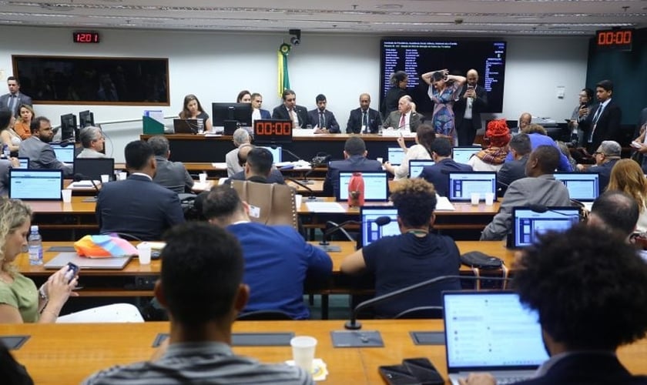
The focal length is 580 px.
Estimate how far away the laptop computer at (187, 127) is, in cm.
851.6
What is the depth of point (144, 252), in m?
3.297
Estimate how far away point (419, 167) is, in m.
5.996
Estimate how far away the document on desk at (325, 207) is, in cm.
487.5
